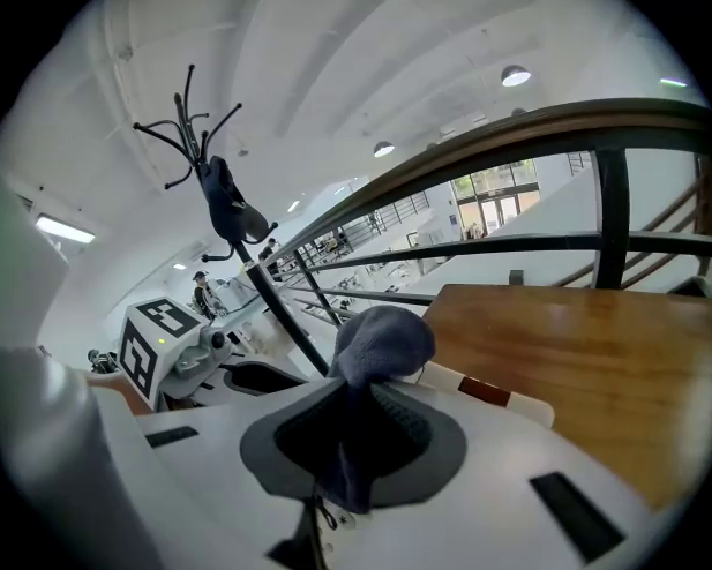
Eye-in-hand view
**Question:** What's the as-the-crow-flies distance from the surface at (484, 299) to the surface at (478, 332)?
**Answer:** About 8.5 centimetres apart.

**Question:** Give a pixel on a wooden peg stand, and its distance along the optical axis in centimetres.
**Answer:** I don't see the wooden peg stand anywhere in the frame.

